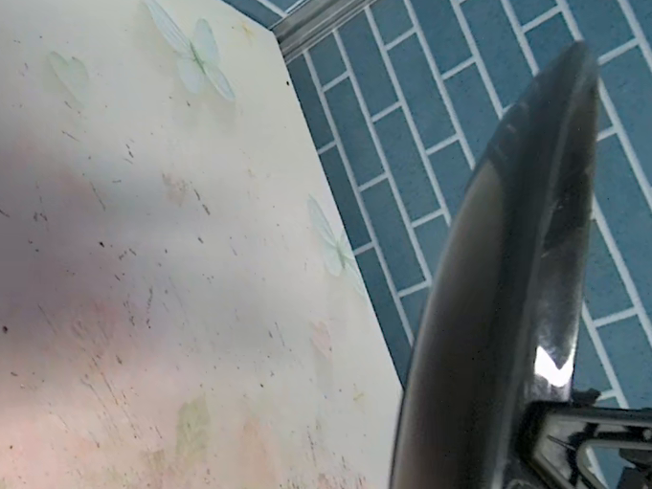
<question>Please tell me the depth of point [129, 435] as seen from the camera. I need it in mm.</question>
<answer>315</answer>
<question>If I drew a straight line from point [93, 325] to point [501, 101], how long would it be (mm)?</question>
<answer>556</answer>
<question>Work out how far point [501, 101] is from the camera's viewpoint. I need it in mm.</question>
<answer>760</answer>
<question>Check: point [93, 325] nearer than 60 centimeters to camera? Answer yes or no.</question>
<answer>Yes</answer>
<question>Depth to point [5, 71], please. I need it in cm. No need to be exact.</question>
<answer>33</answer>
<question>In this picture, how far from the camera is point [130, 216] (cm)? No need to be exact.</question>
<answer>39</answer>
